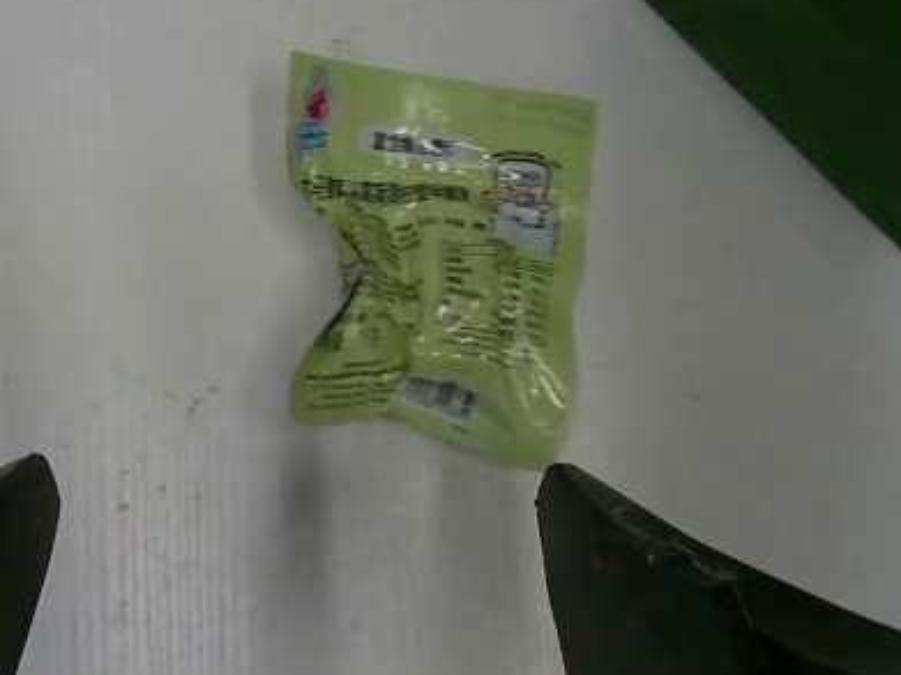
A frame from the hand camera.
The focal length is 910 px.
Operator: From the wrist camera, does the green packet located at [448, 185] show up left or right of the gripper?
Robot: Easy: right.
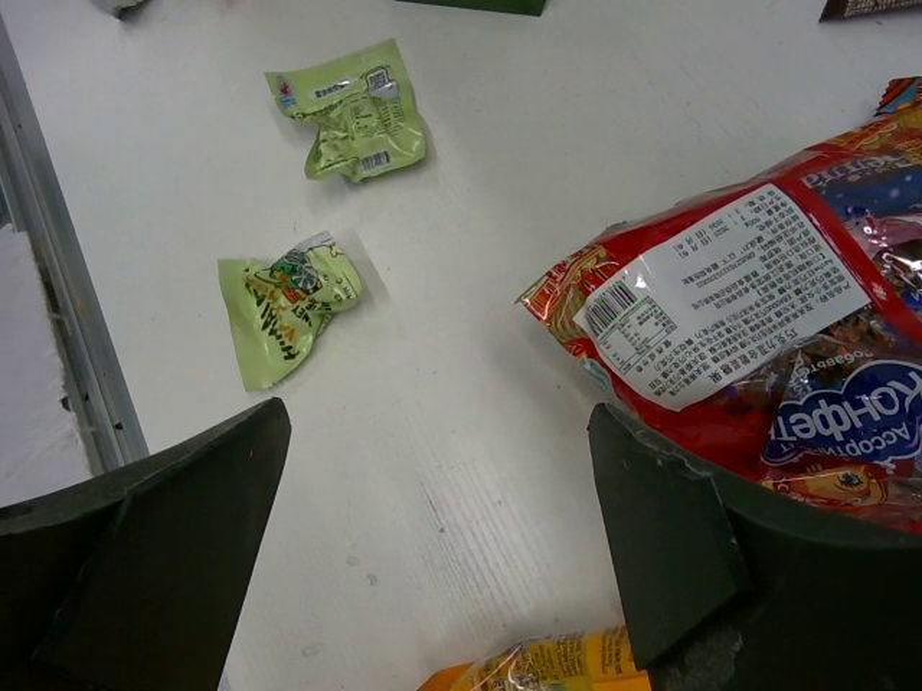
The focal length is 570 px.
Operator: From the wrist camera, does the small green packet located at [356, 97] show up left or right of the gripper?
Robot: Easy: left.
